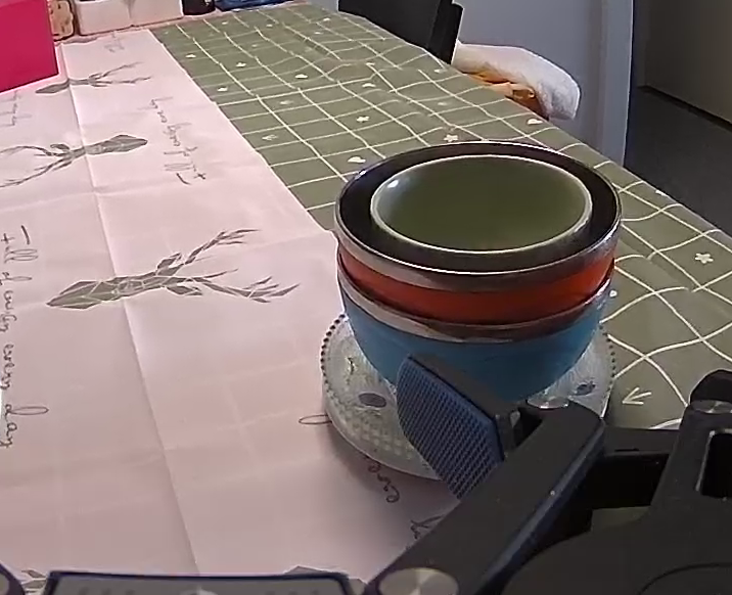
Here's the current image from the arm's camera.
Question: What's the range from the camera to pixel (456, 151)?
Answer: Around 0.378 m

Question: Estimate depth: pixel (412, 229).
Answer: Around 0.333 m

Question: So how far away from us is pixel (302, 131) in this picture?
Answer: Around 0.750 m

Question: Let me know the depth of pixel (681, 71).
Answer: Around 2.890 m

